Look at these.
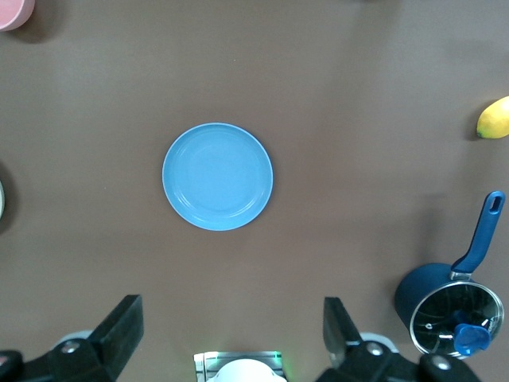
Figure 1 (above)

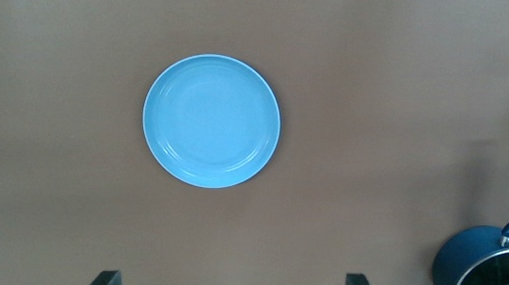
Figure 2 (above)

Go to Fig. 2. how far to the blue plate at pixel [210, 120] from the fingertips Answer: Around 16.4 inches to the blue plate at pixel [210, 120].
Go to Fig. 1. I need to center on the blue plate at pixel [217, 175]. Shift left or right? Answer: I'm going with left.
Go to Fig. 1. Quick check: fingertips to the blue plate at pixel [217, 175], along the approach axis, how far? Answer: Roughly 16.2 inches.
